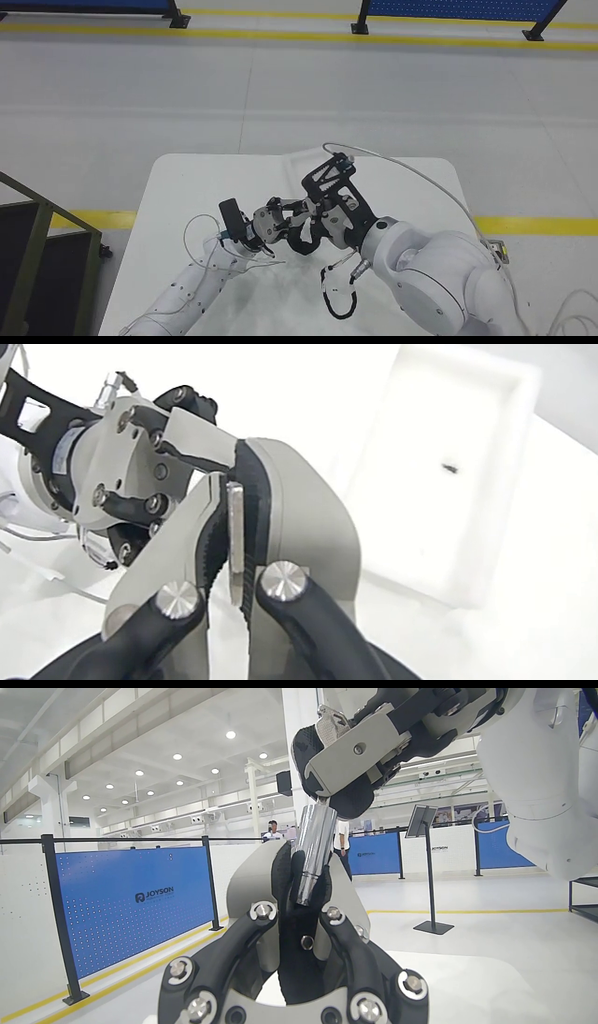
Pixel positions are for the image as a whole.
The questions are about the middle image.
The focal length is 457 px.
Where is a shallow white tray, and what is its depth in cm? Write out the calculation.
Location: (459, 447)
Edge pixels: (349, 443), (513, 492)
Size in the image = √((513 − 349)² + (492 − 443)²) = 171 px
Physical size ≈ 16.5 cm
Depth = focal length × physical size / size in the image = 457 × 16.5 / 171 = 44.1 cm
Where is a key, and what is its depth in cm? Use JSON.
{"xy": [233, 538], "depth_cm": 11.6}
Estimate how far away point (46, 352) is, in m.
0.555
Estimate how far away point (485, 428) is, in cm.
45.9
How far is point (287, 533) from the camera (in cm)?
10.1
